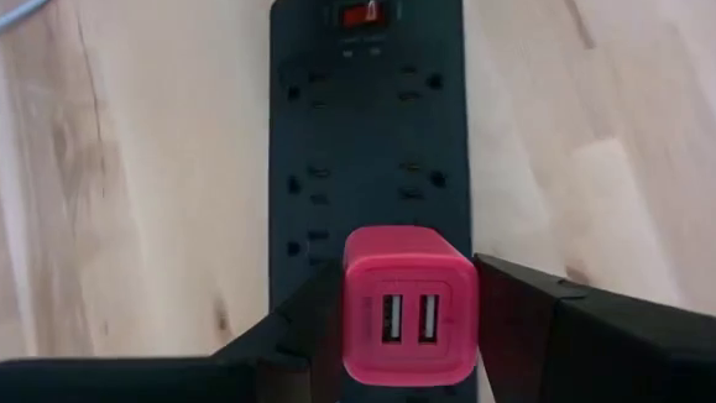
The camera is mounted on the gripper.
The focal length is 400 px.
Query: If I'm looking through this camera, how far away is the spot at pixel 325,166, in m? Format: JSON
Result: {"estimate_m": 0.192}
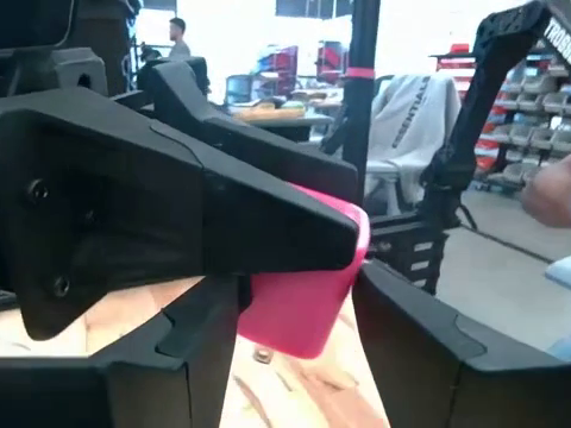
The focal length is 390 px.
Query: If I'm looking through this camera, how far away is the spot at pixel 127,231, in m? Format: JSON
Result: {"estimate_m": 0.094}
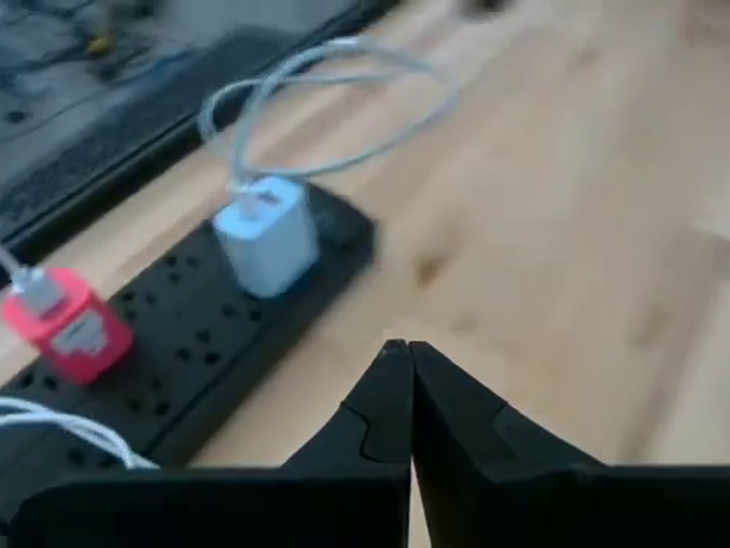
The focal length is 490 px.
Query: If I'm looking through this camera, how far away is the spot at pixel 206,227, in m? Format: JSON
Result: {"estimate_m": 0.285}
